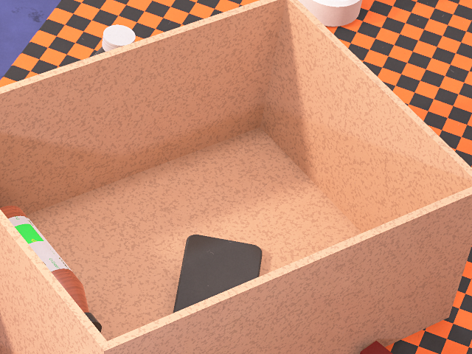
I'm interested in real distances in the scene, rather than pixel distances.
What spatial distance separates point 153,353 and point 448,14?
2.457ft

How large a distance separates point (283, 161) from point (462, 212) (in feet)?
0.925

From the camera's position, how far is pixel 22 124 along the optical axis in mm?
1744

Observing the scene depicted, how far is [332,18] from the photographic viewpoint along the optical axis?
2097 millimetres

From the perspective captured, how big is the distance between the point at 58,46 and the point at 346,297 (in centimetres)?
50.3

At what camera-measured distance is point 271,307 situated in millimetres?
1611

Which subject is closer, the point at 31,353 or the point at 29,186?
the point at 31,353

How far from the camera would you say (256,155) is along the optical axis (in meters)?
1.937

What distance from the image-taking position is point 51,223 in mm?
1829

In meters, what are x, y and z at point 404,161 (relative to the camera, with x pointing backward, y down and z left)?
(-1.783, -0.014, -0.154)

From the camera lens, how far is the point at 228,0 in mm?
2118

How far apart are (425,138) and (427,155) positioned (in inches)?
0.65

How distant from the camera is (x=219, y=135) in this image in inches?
76.21

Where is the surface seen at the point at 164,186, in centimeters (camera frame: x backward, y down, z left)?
(-188.6, 1.0, 6.9)

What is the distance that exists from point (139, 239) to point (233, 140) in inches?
6.89

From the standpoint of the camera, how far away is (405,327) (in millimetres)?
1777

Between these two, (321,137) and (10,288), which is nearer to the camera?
(10,288)

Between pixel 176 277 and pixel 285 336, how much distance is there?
179 mm

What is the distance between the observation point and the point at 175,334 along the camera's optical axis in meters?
1.548

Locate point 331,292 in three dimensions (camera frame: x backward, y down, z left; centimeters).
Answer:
(-165.5, 9.8, -8.1)

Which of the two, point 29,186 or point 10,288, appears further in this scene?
point 29,186
